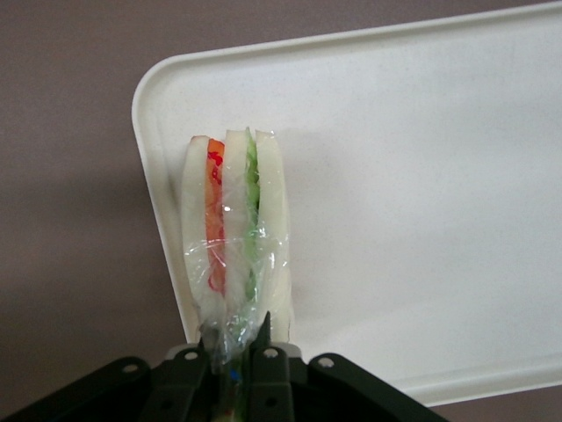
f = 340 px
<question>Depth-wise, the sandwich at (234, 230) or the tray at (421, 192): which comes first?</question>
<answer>Checking the sandwich at (234, 230) against the tray at (421, 192), the one with less depth is the sandwich.</answer>
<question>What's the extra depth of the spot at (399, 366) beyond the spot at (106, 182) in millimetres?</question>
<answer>Along the optical axis, the spot at (399, 366) is offset behind the spot at (106, 182) by 45 millimeters.</answer>
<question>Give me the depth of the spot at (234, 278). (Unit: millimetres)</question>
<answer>The spot at (234, 278) is at a depth of 145 millimeters.</answer>
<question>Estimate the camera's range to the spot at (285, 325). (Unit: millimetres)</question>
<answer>Along the camera's viewing axis, the spot at (285, 325) is 158 millimeters out.</answer>
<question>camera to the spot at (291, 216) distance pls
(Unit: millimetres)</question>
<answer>Looking through the camera, the spot at (291, 216) is about 227 millimeters away.</answer>
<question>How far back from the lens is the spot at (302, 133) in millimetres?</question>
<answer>The distance from the camera to the spot at (302, 133) is 215 millimeters.</answer>
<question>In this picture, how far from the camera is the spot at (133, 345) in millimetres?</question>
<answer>In this image, the depth of the spot at (133, 345) is roughly 246 millimeters.</answer>
